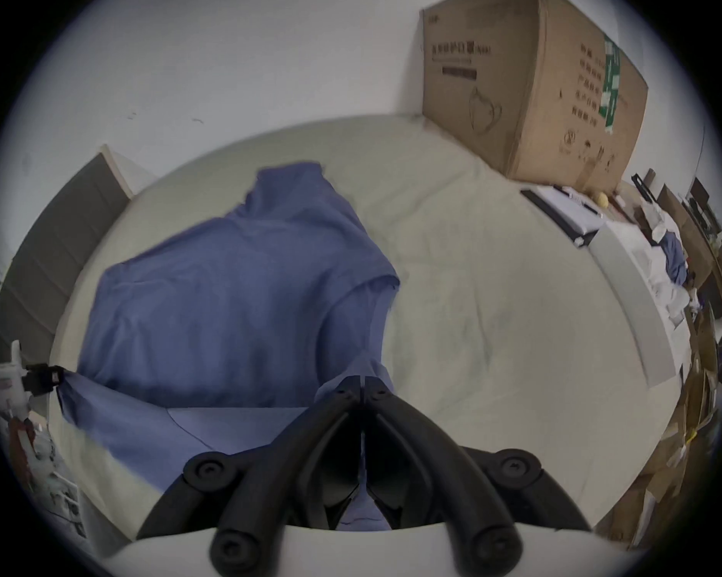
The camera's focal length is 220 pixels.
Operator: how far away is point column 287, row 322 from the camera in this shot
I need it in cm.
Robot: around 19.9 centimetres
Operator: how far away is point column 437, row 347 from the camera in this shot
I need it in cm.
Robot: around 17.8 centimetres
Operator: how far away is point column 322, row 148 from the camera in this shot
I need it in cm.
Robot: around 44.1 centimetres
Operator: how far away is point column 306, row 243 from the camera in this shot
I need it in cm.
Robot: around 24.0 centimetres
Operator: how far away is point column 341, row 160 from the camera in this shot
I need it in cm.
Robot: around 38.9 centimetres
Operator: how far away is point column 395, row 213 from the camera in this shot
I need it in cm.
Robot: around 27.9 centimetres
